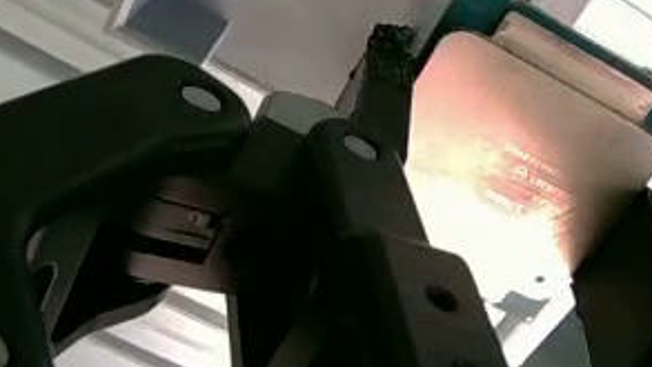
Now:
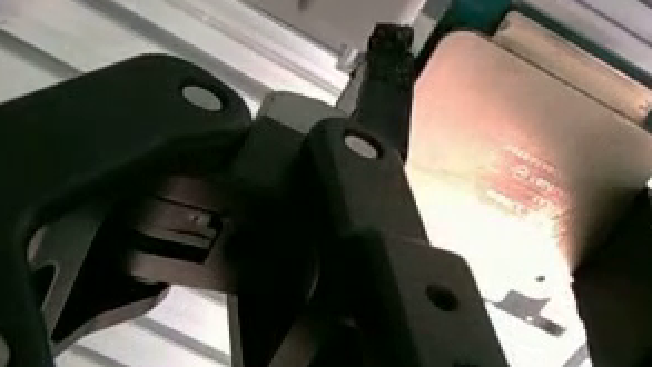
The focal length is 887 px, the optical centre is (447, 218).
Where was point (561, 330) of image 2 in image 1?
hidden
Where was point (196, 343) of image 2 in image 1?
hidden
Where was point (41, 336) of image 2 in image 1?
on the gripper
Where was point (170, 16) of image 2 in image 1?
out of view
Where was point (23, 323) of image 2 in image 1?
on the gripper
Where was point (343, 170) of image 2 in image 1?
on the gripper
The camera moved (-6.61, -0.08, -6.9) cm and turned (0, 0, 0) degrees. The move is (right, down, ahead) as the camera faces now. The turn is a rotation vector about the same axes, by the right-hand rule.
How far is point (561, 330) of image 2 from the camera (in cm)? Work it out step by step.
Match in image 1: hidden, so can't triangulate
Depth: about 48.2 cm
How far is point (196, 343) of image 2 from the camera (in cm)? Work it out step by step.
Match in image 1: hidden, so can't triangulate
Depth: about 49.3 cm
